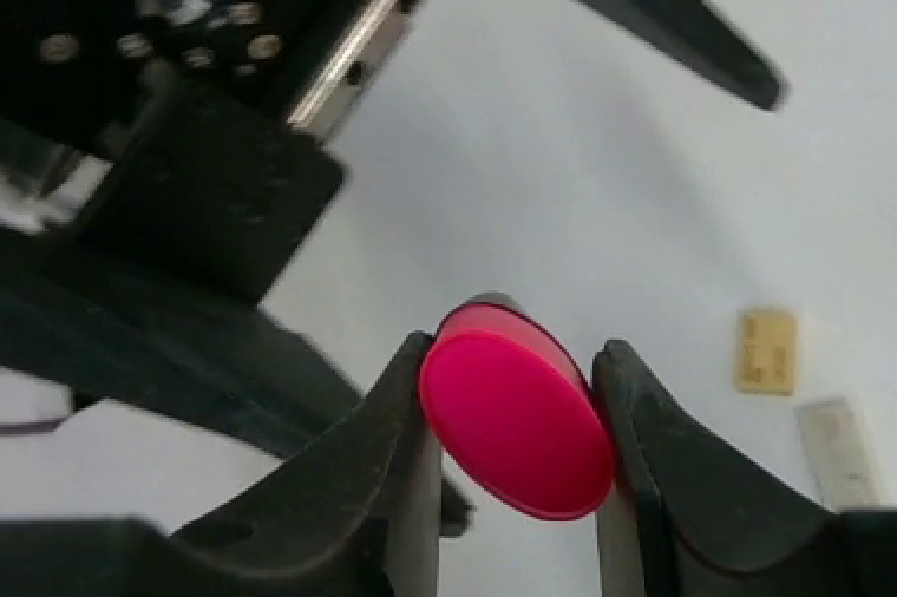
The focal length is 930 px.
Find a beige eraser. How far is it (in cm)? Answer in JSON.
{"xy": [765, 329], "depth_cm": 38.3}
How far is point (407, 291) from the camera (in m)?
0.460
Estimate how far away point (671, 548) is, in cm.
7.4
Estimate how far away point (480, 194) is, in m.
0.464
